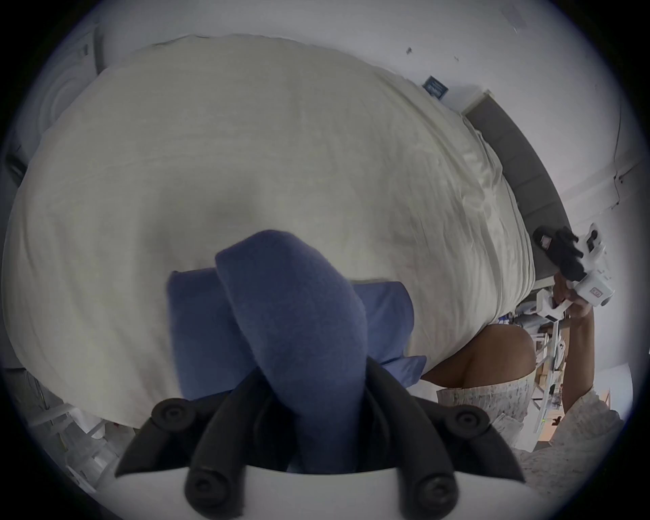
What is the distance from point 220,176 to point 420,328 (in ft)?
1.077

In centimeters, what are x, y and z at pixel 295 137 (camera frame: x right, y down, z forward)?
(-4.4, -17.9, 24.1)

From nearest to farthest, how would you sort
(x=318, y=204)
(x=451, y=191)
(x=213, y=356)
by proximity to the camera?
(x=213, y=356) → (x=318, y=204) → (x=451, y=191)

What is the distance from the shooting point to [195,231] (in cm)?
16.6

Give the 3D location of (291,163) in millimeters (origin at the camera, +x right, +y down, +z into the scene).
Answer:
(-44, -127, 228)

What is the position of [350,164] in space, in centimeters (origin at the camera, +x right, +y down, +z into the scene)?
(3.7, -14.5, 26.4)

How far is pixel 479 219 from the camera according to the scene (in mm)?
403

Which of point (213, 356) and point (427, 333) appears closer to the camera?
point (213, 356)

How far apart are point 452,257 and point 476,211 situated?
0.236 m

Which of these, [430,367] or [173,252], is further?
[430,367]

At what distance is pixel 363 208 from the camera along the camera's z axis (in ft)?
0.822

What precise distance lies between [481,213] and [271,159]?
0.548 metres

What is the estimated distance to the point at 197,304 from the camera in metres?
0.143

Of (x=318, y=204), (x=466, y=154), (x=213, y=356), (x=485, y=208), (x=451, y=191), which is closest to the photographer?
(x=213, y=356)

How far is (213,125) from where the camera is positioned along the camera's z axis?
0.652 ft

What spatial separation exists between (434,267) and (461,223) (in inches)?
7.02

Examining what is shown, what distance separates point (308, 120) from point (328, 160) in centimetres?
9.3

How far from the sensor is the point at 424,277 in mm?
265

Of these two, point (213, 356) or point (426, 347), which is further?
point (426, 347)

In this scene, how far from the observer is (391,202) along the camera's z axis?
10.83 inches

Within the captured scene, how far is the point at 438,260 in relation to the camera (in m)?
0.287

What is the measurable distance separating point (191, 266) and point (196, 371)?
0.099 m

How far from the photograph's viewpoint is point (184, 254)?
15.7 centimetres
